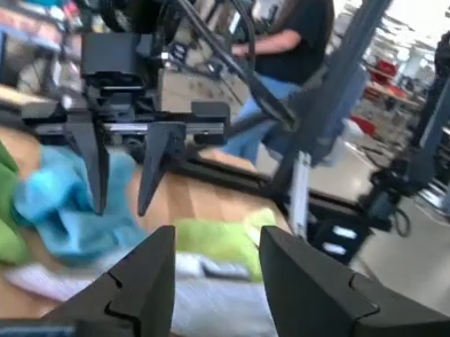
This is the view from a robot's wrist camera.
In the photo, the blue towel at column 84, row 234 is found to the left of the gripper.
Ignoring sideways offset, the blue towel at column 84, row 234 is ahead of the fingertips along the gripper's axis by 9.9 in.
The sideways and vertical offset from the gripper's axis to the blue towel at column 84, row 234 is 4.8 in to the left and 5.2 in down.
